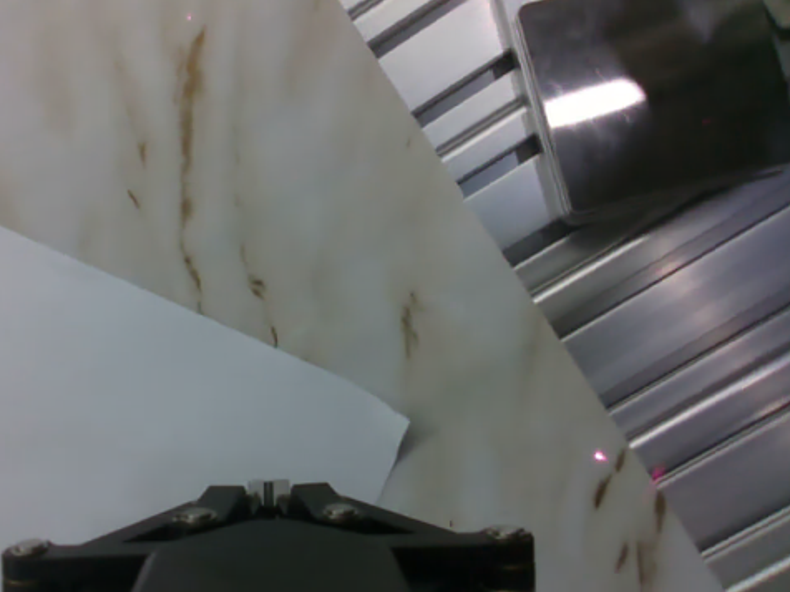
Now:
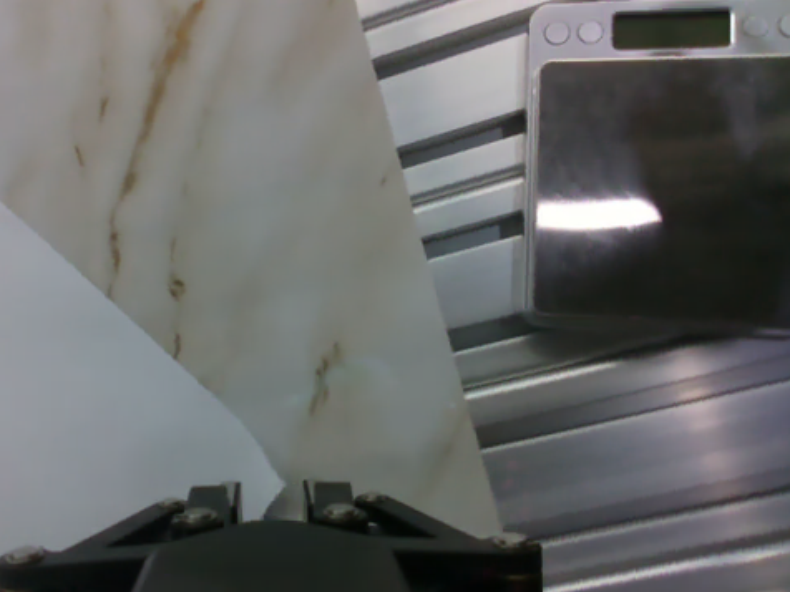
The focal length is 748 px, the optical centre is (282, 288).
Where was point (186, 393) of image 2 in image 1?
[295, 374]
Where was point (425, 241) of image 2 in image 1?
[459, 182]
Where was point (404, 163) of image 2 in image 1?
[421, 122]
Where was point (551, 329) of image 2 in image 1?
[587, 224]
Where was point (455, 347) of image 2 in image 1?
[513, 263]
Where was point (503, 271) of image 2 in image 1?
[533, 187]
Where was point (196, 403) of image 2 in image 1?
[306, 379]
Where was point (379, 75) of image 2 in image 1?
[377, 54]
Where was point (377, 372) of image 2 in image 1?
[453, 304]
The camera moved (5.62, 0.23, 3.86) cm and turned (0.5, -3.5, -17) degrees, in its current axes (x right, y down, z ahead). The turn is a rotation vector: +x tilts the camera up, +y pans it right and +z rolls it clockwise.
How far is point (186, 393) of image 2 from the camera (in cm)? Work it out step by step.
In image 1: (295, 374)
Lens distortion: small
Without the rotation = (295, 374) rotated by (-0.5, 3.5, 17) degrees = (313, 387)
Parallax in x = 313 - 186 = 127 px
Pixels from centre = 313 - 282 = 31 px
Depth = (focal length · move right - pixels from centre · move ahead) / parallax = (748 · 5.62 - 31 · 3.86) / 127 = (4203.76 - 119.66) / 127 = 4084.1 / 127 = 32.2 cm
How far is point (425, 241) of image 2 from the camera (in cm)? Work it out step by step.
In image 1: (459, 182)
Lens distortion: small
Without the rotation = (459, 182) rotated by (-0.5, 3.5, 17) degrees = (530, 251)
Parallax in x = 530 - 425 = 105 px
Pixels from centre = 530 - 282 = 248 px
Depth = (focal length · move right - pixels from centre · move ahead) / parallax = (748 · 5.62 - 248 · 3.86) / 105 = (4203.76 - 957.28) / 105 = 3246.48 / 105 = 30.9 cm
